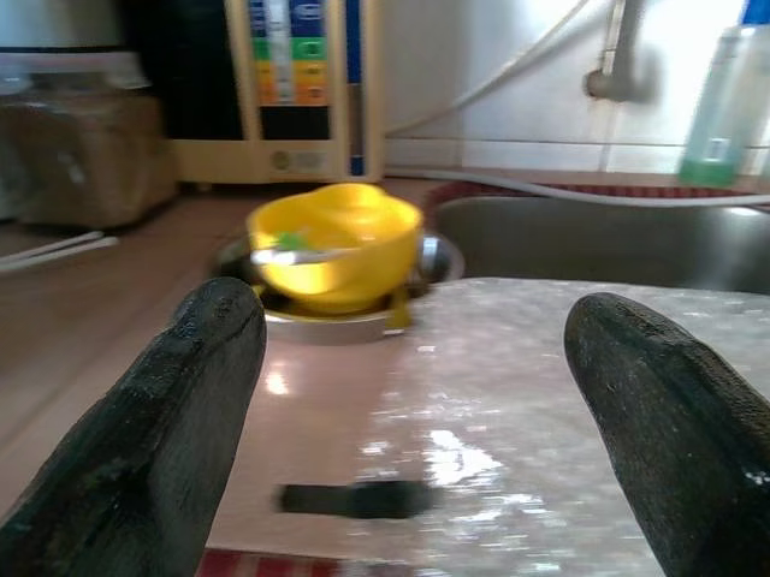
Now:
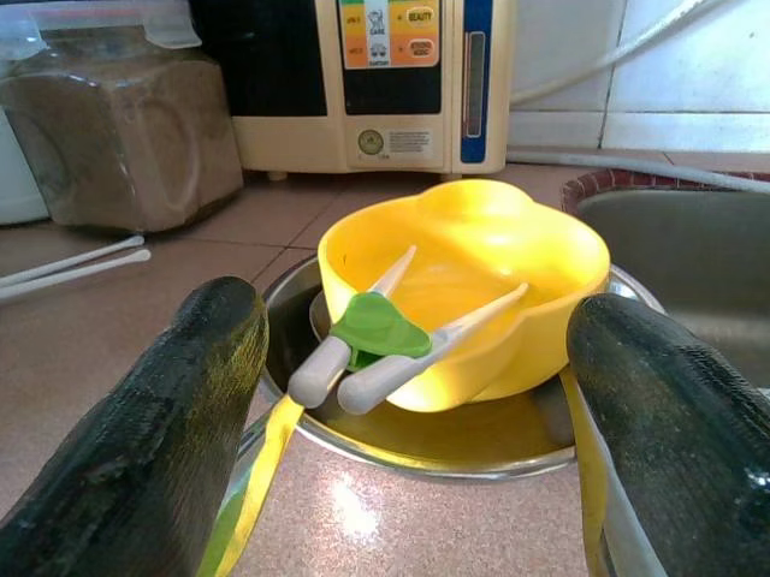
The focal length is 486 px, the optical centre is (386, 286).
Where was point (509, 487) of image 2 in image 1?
[366, 346]
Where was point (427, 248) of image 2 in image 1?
[320, 225]
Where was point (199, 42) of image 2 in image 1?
[148, 84]
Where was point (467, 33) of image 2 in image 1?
[350, 83]
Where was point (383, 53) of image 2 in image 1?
[288, 95]
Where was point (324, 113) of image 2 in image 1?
[242, 138]
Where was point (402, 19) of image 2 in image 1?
[302, 72]
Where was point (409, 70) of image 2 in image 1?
[308, 108]
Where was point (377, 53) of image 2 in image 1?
[283, 95]
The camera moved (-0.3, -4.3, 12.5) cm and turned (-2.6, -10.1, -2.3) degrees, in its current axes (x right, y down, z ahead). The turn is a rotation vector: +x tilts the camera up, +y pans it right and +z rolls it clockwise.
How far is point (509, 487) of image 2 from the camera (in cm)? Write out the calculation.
Same point in image 1: (366, 346)
Lens distortion: small
Without the rotation = (366, 346) rotated by (2.6, 10.1, 2.3) degrees = (450, 325)
Parallax in y = 325 - 487 = -162 px
Pixels from centre = 325 - 286 = 39 px
Depth = (focal length * move down - pixels from centre * move ahead) / parallax = (486 * (-4.3) - 39 * 12.5) / (-162) = (-2089.8 - 487.5) / (-162) = -2577.3 / (-162) = 15.9 cm
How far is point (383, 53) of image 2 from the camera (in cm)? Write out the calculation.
Same point in image 1: (288, 95)
Lens distortion: small
Without the rotation = (288, 95) rotated by (2.6, 10.1, 2.3) degrees = (382, 71)
Parallax in y = 71 - 53 = 18 px
Pixels from centre = 71 - 286 = -215 px
Depth = (focal length * move down - pixels from centre * move ahead) / parallax = (486 * (-4.3) - (-215) * 12.5) / 18 = (-2089.8 - (-2687.5)) / 18 = 597.7 / 18 = 33.2 cm
